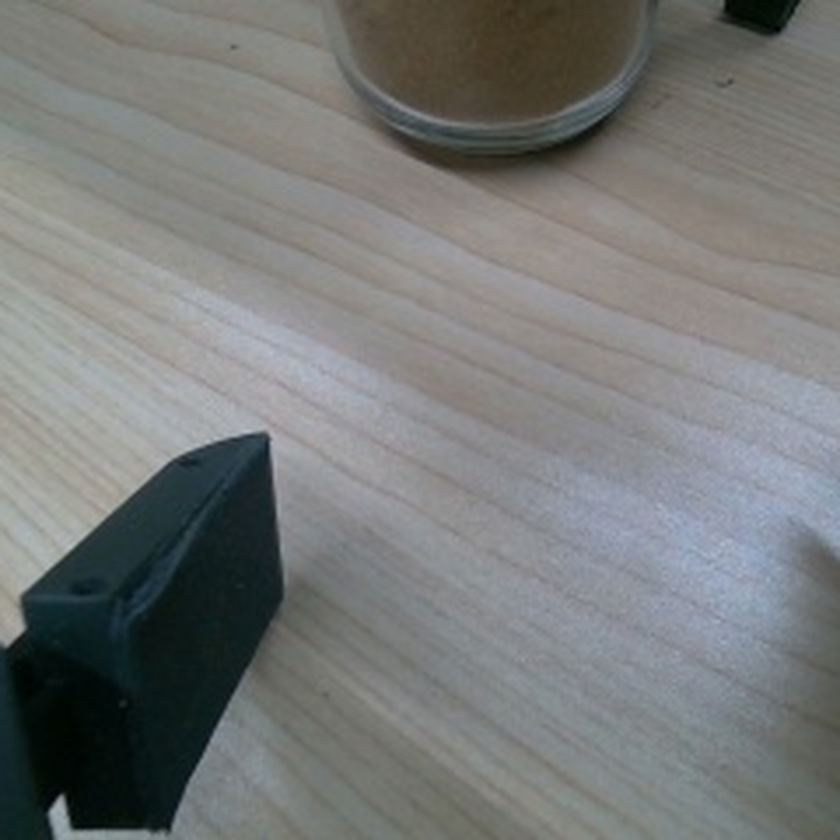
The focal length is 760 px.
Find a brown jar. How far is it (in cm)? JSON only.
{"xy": [491, 61], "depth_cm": 12.7}
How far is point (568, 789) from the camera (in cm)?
9.6
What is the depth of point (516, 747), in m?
0.10
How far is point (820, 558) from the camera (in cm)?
11.1
